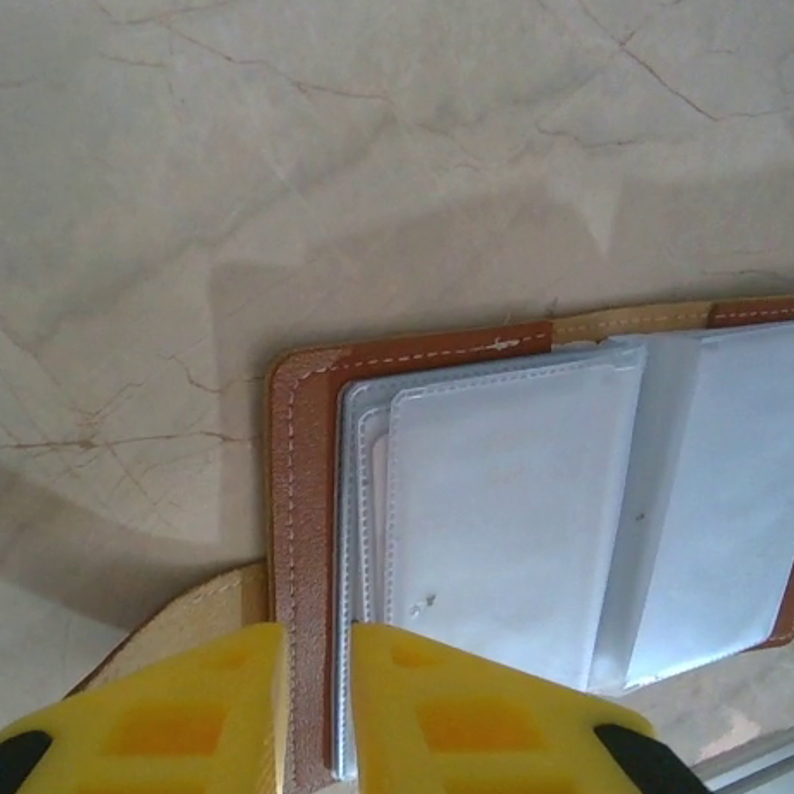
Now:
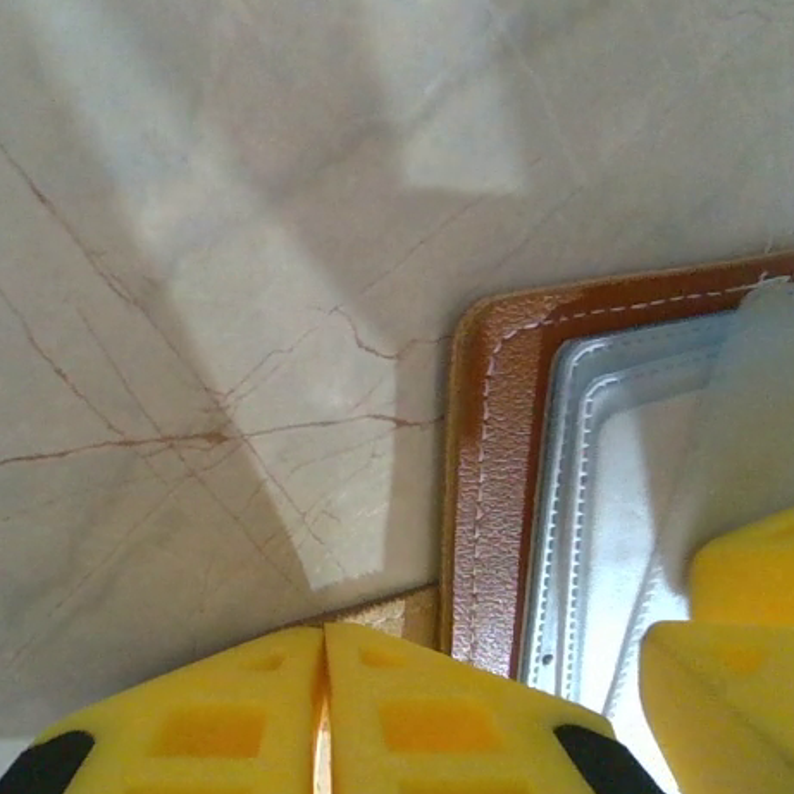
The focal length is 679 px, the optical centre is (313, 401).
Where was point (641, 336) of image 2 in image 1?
[400, 380]
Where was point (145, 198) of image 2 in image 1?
[36, 283]
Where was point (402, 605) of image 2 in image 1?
[239, 575]
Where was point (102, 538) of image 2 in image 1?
[2, 514]
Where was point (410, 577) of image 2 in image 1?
[242, 553]
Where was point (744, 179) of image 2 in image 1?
[478, 272]
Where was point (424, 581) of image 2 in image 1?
[253, 556]
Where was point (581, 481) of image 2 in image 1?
[362, 483]
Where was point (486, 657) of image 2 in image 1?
[307, 618]
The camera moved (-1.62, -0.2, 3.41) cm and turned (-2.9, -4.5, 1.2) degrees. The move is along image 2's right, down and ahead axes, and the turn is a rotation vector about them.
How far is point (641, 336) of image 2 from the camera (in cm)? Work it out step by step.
Same point in image 1: (400, 380)
Lens distortion: small
Corrected for the turn = (400, 380) rotated by (2.9, 4.5, -1.2) degrees = (454, 343)
Disparity in x = 454 - 641 = -187 px
Pixels from centre = 454 - 313 = 141 px
Depth = (focal length * move right - pixels from centre * move ahead) / disparity = (679 * (-1.62) - 141 * 3.41) / (-187) = (-1099.98 - 480.81) / (-187) = -1580.79 / (-187) = 8.5 cm
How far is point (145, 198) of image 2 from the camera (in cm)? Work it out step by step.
Same point in image 1: (36, 283)
Lens distortion: small
Corrected for the turn = (36, 283) rotated by (2.9, 4.5, -1.2) degrees = (91, 256)
Disparity in y = 256 - 198 = 58 px
Pixels from centre = 256 - 401 = -145 px
Depth = (focal length * move down - pixels from centre * move ahead) / disparity = (679 * (-0.2) - (-145) * 3.41) / 58 = (-135.8 - (-494.45)) / 58 = 358.65 / 58 = 6.2 cm
